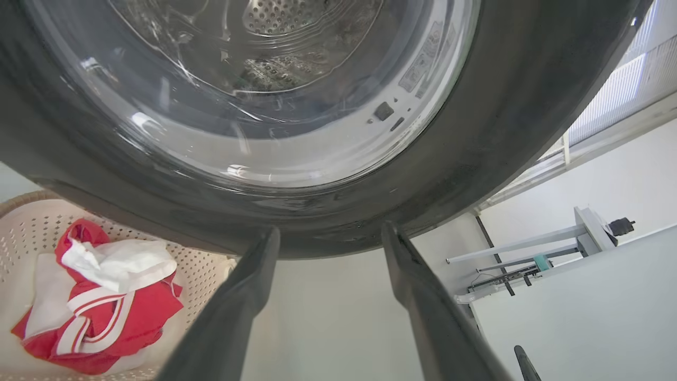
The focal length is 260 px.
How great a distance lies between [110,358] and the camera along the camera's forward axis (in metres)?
0.31

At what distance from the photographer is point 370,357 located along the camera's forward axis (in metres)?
0.71

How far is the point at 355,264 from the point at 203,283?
0.53m

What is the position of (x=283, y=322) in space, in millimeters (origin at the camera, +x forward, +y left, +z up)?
(575, 121, -314)

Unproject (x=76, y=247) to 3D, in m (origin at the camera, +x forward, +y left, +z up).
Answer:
(0.276, 0.294, -0.073)

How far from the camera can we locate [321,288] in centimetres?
70.8

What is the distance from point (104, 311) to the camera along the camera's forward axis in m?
0.30

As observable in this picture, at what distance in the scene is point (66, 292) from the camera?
30.0 cm

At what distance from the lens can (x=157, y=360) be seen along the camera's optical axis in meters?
0.36

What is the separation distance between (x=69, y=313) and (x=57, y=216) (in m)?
0.12

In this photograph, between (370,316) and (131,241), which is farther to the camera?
(370,316)

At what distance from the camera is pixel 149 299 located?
0.35m

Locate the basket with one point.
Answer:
[26, 233]

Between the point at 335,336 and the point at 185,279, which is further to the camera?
the point at 335,336

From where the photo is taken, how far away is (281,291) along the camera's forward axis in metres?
0.61

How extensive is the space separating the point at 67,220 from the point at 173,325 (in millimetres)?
220

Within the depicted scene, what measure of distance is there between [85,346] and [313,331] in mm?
445
